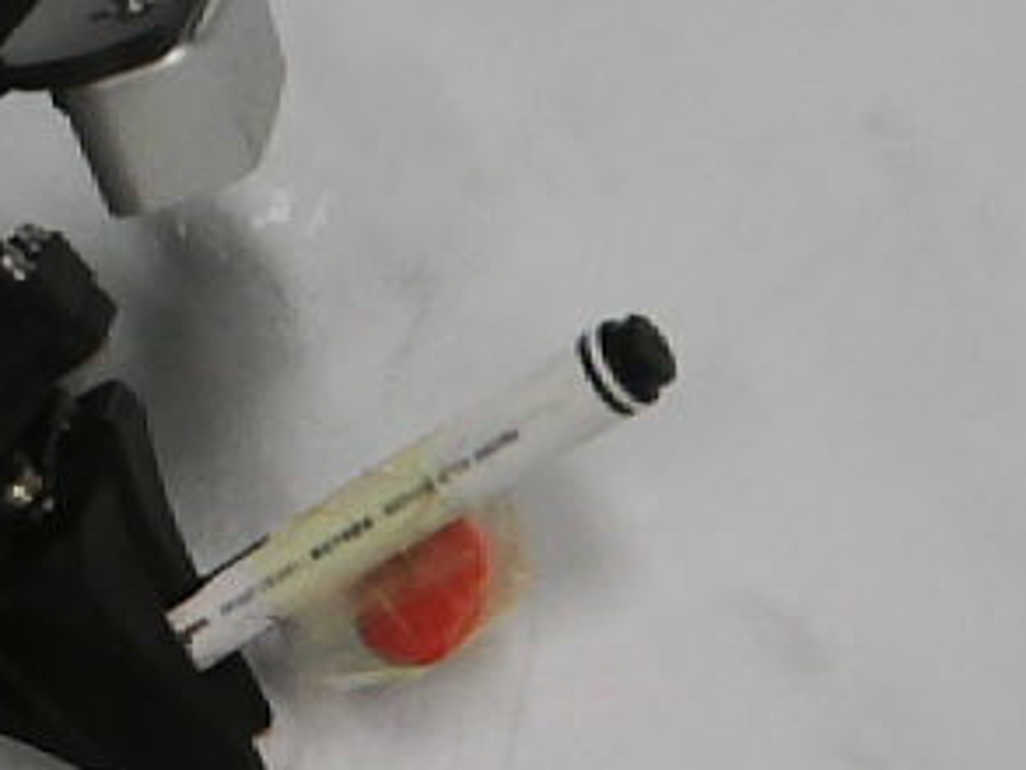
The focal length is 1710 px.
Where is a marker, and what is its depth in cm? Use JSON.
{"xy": [614, 369], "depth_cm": 28.7}
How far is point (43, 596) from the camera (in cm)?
29.1
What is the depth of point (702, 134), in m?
0.348
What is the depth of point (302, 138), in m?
0.381
